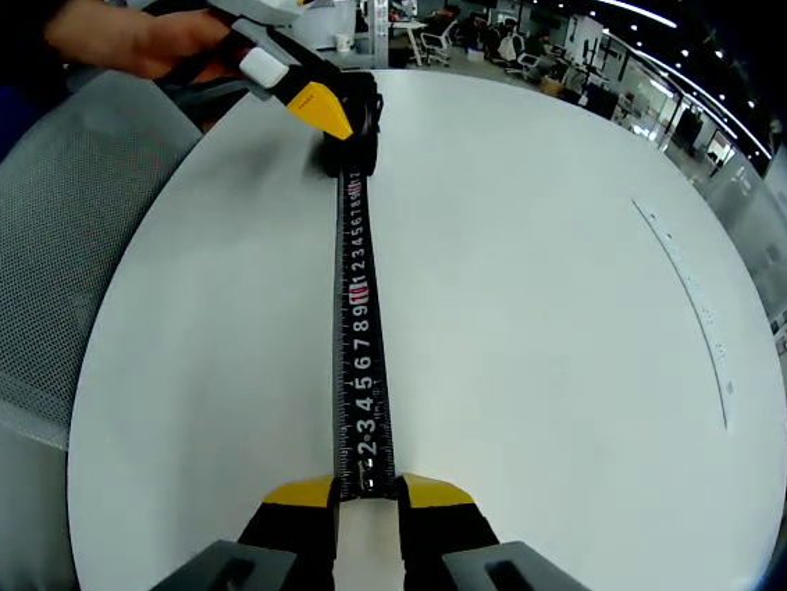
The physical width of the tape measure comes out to 0.02 m.
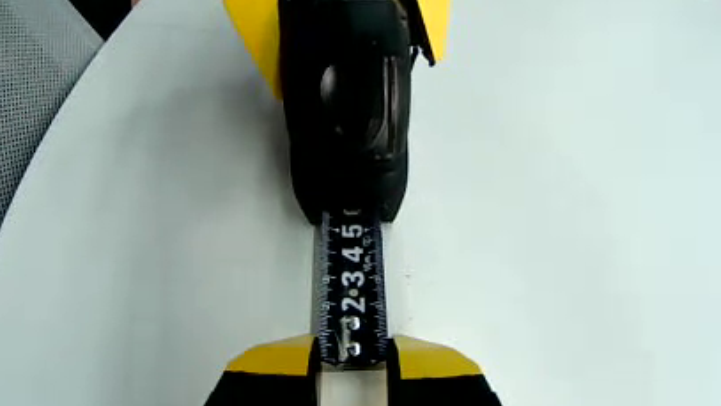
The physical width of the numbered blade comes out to 0.02 m.
